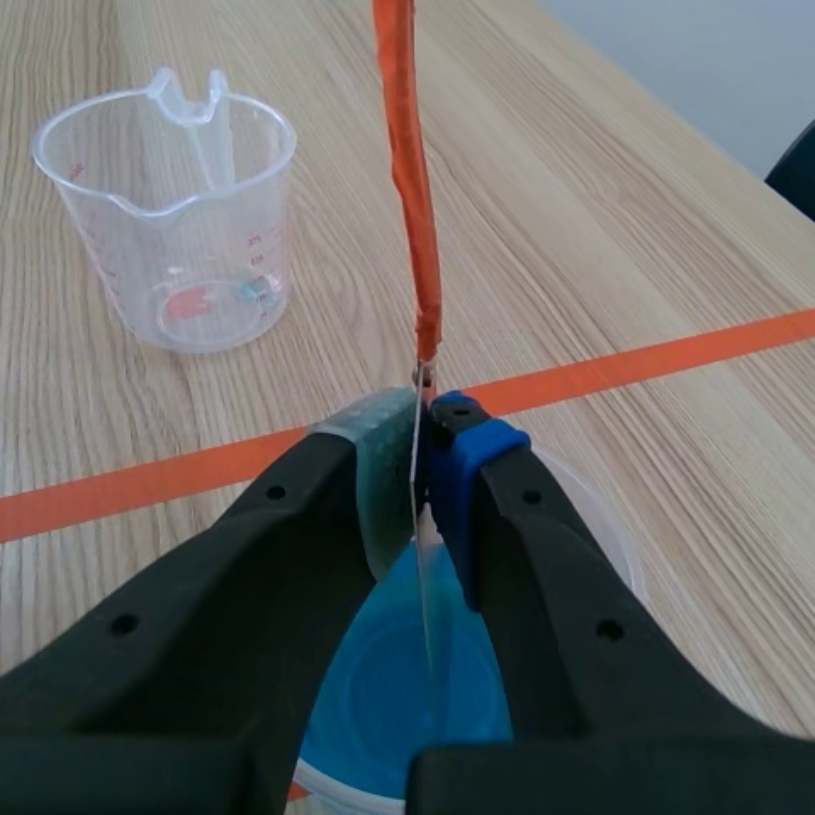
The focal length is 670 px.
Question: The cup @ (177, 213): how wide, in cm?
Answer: About 9.0 centimetres

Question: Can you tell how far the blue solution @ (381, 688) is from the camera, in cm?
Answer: About 20.6 centimetres

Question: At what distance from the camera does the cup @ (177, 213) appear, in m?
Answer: About 0.228 metres

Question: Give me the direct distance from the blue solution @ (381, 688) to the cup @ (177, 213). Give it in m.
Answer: About 0.173 metres

